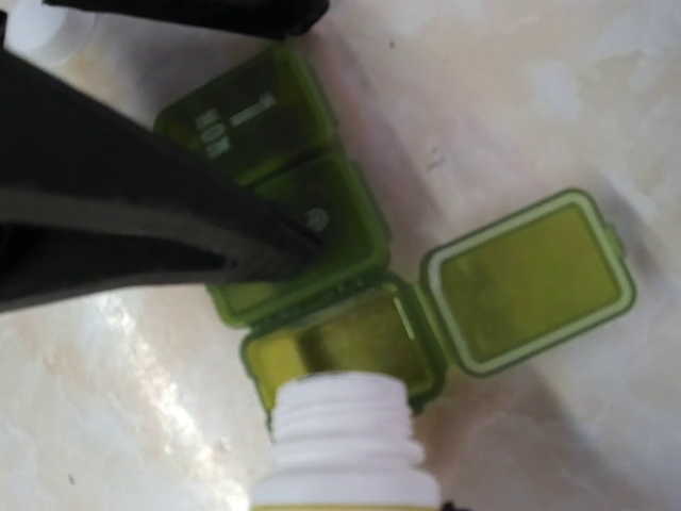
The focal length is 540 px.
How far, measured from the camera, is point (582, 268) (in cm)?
10.7

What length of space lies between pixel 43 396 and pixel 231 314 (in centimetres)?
8.0

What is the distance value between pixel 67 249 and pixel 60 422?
7.8cm

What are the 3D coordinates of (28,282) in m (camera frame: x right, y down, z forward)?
(-0.058, 0.005, 0.094)

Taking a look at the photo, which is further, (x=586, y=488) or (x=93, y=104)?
(x=586, y=488)

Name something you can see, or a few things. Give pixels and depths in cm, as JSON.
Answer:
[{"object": "small uncapped bottle", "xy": [347, 447], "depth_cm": 8.3}]

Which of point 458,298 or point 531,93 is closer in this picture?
point 458,298

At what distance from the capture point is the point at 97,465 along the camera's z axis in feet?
0.47

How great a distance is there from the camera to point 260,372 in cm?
11.7

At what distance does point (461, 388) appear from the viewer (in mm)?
126

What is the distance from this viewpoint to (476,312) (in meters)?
0.11

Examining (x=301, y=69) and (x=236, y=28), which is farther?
(x=236, y=28)

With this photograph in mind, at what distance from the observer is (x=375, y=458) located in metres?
0.08

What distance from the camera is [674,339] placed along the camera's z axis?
11.7 centimetres

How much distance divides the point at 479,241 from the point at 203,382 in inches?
3.16

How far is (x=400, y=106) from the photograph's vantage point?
140mm

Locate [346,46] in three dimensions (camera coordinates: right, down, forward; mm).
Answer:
(3, -59, 146)

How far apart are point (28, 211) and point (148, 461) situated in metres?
0.10
